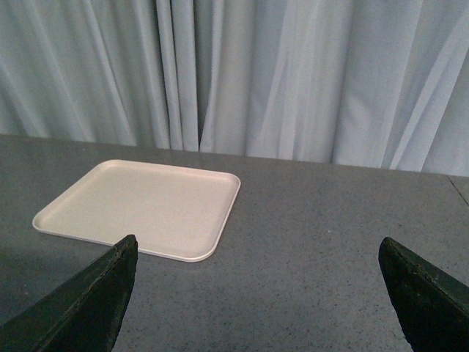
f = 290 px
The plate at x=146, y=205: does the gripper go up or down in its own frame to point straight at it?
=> down
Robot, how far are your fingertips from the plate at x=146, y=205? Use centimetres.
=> 45.0 cm
